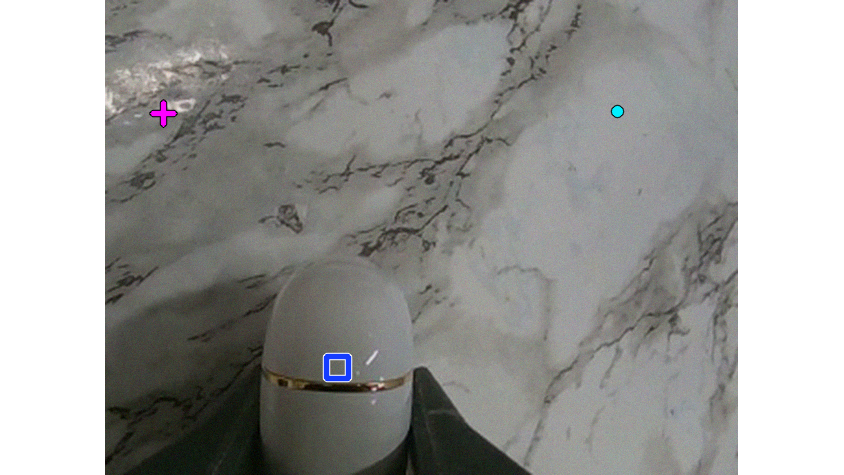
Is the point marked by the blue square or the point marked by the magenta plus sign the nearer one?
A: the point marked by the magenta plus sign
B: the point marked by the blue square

B

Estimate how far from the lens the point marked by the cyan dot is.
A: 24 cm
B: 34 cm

A

